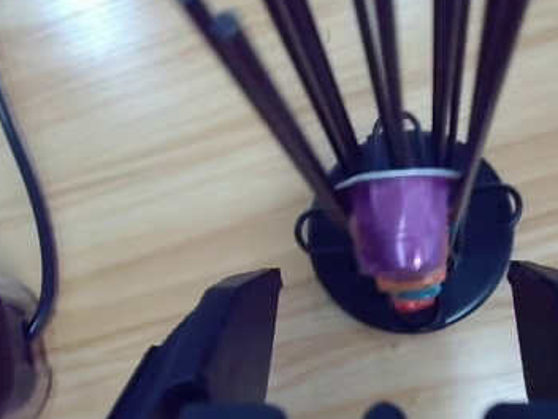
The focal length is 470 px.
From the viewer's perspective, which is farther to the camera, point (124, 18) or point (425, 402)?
point (124, 18)

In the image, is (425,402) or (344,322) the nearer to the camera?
(425,402)

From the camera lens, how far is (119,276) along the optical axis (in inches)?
11.69

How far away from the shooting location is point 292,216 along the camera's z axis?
276 millimetres

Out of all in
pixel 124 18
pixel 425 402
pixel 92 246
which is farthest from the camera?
pixel 124 18

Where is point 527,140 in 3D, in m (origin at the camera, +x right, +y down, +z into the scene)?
(0.136, -0.040, 0.250)

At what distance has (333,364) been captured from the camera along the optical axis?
24.5 centimetres

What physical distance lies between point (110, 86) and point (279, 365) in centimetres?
20.3

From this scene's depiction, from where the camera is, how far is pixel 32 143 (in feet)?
1.115

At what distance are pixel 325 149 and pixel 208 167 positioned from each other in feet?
0.231

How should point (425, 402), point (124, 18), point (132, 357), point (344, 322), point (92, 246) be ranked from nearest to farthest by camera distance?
1. point (425, 402)
2. point (344, 322)
3. point (132, 357)
4. point (92, 246)
5. point (124, 18)

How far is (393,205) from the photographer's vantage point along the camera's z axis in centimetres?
11.6

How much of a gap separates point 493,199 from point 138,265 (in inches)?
8.05

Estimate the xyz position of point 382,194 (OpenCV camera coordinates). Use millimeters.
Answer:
(26, -4, 118)

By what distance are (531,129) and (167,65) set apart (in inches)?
8.71

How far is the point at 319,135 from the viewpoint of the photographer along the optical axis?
0.286 m

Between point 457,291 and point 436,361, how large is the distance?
0.039 m

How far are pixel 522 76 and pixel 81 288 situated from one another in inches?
11.07

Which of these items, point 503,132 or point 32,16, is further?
point 32,16

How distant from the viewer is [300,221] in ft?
0.866

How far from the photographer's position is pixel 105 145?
325mm

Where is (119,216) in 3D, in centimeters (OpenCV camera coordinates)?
(-9.2, 0.6, 30.8)

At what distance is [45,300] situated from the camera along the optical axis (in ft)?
0.983
